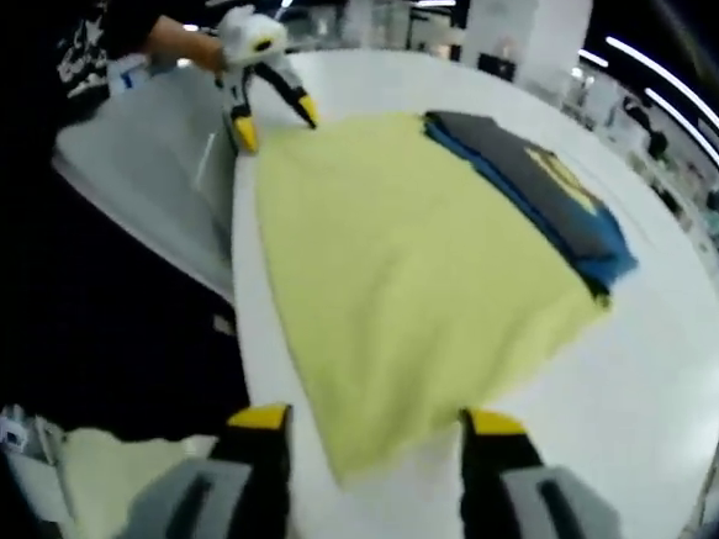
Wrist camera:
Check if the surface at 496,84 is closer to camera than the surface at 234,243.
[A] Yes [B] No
B
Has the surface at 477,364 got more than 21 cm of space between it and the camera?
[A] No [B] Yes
A
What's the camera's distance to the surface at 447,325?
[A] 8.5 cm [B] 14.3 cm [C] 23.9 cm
B
